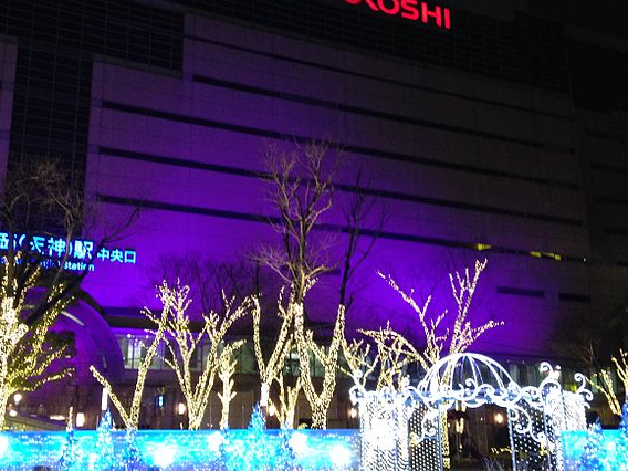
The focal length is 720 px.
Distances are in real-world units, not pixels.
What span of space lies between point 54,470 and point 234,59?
45.1m

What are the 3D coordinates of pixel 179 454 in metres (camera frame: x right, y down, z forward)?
(-3.41, 5.56, 18.21)

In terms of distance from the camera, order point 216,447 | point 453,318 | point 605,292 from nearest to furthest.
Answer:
point 216,447 < point 453,318 < point 605,292

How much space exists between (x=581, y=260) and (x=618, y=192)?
10.1 meters

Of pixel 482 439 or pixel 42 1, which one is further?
pixel 42 1

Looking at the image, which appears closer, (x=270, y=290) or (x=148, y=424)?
(x=148, y=424)

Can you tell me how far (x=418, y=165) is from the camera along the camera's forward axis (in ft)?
206

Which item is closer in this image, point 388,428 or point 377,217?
point 388,428

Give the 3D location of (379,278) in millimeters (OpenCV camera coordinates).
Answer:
(5144, 3347, 57383)

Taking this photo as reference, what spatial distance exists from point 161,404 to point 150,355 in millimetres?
19440

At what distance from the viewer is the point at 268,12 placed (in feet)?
197

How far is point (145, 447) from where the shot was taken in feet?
58.6

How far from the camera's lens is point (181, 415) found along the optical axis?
42241mm

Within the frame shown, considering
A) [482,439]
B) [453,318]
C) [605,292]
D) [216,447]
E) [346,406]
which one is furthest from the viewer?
[605,292]

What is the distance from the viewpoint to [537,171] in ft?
226

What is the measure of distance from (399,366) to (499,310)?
30.8 meters

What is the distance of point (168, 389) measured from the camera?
42734mm

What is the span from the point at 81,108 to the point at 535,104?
43032 mm

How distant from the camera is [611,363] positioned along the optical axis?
50.3 metres

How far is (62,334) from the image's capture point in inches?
1368

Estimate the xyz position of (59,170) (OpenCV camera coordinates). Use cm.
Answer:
(-1662, -422, 4619)

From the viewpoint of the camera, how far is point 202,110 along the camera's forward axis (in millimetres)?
54507

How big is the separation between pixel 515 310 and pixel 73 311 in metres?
40.8
